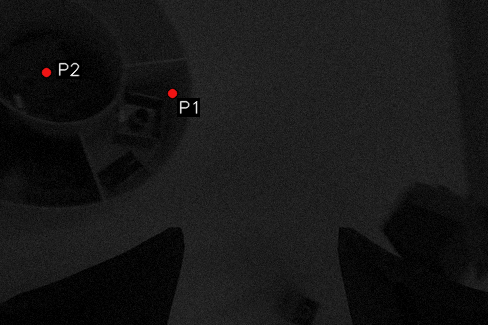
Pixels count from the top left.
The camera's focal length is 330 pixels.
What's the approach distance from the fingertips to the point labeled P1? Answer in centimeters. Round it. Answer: 13 cm
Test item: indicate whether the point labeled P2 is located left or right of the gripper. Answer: left
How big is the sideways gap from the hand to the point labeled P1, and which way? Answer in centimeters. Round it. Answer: left: 7 cm
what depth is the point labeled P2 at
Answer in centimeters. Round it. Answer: 18 cm
